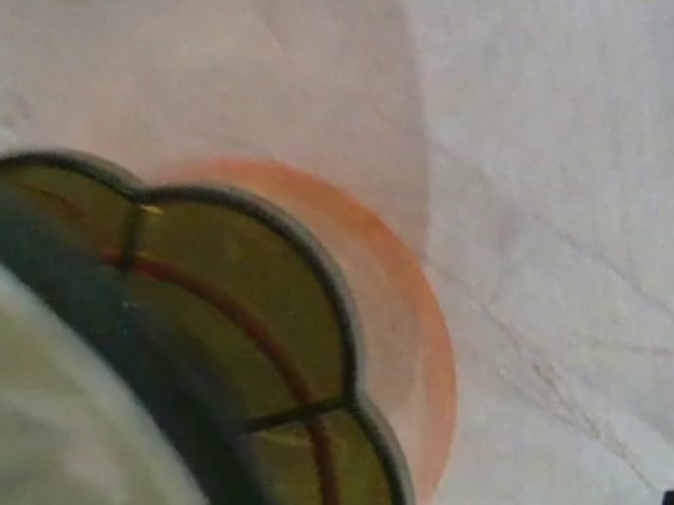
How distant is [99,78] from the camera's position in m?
0.229

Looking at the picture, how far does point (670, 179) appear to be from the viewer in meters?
0.211

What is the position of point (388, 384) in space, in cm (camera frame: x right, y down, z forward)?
(1.2, 3.1, 22.3)

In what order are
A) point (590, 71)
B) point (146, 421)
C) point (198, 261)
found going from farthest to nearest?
point (590, 71) → point (198, 261) → point (146, 421)

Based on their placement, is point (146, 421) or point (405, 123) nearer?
point (146, 421)

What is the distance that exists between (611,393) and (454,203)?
0.057 m

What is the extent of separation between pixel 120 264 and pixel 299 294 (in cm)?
2.7

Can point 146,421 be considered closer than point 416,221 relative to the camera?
Yes

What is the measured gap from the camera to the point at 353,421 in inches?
5.18

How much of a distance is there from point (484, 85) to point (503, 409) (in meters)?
0.076

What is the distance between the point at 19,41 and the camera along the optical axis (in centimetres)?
23.2

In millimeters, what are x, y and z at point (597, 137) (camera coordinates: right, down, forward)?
(60, -27, 213)

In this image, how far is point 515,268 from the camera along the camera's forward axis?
21.8cm

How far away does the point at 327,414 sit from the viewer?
5.20 inches

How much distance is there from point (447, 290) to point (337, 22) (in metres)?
0.069

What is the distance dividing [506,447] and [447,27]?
10.0cm

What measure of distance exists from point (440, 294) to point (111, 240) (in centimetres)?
10.4

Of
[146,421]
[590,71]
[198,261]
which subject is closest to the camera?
[146,421]

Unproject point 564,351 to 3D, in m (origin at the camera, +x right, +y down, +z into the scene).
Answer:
(0.053, 0.023, 0.218)

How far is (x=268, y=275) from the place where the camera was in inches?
5.17

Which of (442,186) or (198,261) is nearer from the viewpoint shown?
(198,261)

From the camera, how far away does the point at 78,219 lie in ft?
0.445

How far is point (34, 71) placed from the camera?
0.232m
